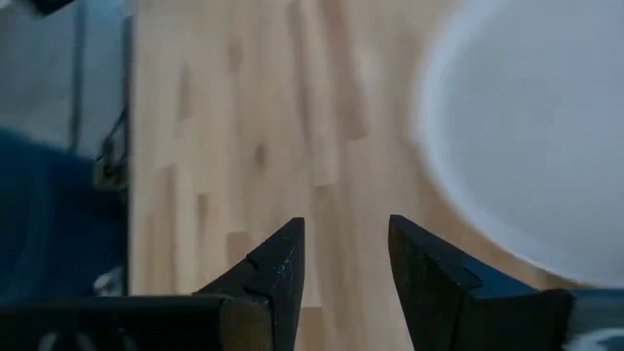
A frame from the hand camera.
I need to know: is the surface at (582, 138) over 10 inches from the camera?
no
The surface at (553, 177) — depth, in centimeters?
That's 17.3 centimeters.
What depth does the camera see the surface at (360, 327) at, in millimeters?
Looks like 357 millimeters.
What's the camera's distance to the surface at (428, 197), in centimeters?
35.4 centimeters, roughly.
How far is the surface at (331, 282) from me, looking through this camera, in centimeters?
Estimated at 37.7 centimeters.
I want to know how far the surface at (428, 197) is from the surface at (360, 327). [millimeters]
approx 165 millimeters
